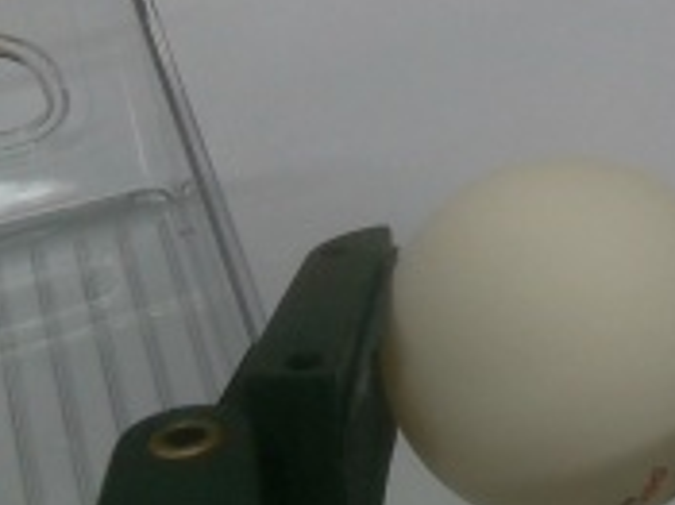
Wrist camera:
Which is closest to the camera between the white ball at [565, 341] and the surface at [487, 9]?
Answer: The white ball at [565, 341], I think.
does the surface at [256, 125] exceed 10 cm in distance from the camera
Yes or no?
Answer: yes
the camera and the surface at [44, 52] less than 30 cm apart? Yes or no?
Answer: yes
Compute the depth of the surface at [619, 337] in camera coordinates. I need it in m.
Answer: About 0.066 m.
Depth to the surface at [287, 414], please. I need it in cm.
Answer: The depth is 7.0 cm.
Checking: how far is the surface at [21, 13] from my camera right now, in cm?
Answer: 17.4 cm from the camera.
